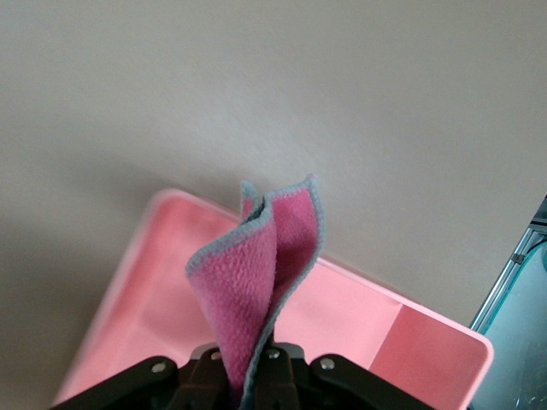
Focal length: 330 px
Determine the distance from the cloth @ [256, 273] to the salmon-pink bin @ [427, 350].

About 0.205 m apart.

Any idea how far the spot at [61, 309] is from the spot at [99, 367]?

Around 0.061 m, point to point.

Which is the more faraway one, the salmon-pink bin @ [427, 350] or the cloth @ [256, 273]?

The salmon-pink bin is deeper.

Need depth of the spot at [384, 296] from the camera.

It's roughly 0.311 m from the lens.

How far away from the viewer does the spot at [424, 391] sit?

0.254 m.

What is the depth separation between the spot at [162, 55] and the spot at [489, 192], the farther of the two?

About 0.042 m.

Say how far the spot at [162, 55] is from the spot at [424, 391].

0.341 m

distance from camera to the spot at [99, 367]?

About 0.271 m from the camera.

